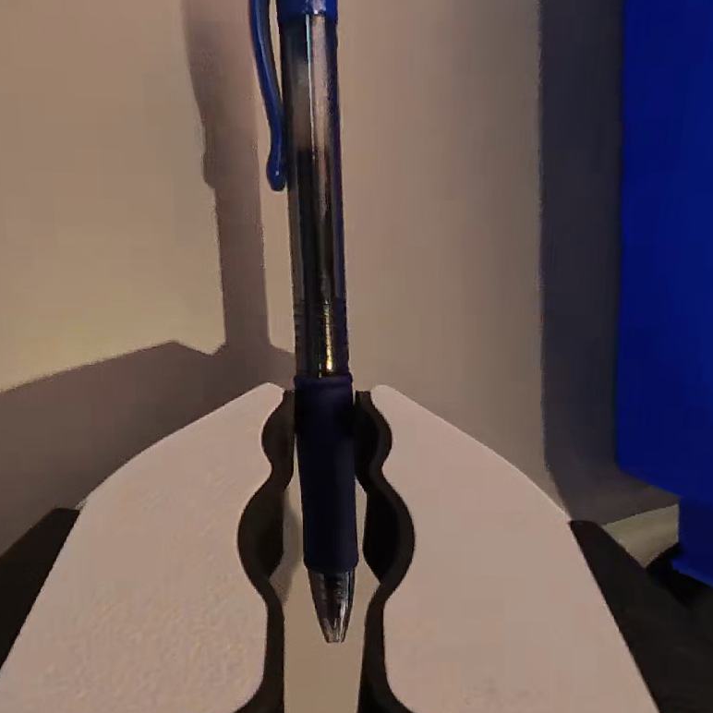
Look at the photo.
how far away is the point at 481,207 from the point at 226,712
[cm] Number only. 14.8
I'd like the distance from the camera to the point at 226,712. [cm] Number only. 6.6
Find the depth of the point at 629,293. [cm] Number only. 20.5
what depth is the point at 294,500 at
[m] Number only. 0.170
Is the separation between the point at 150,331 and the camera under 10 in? Yes
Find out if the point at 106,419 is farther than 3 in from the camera Yes
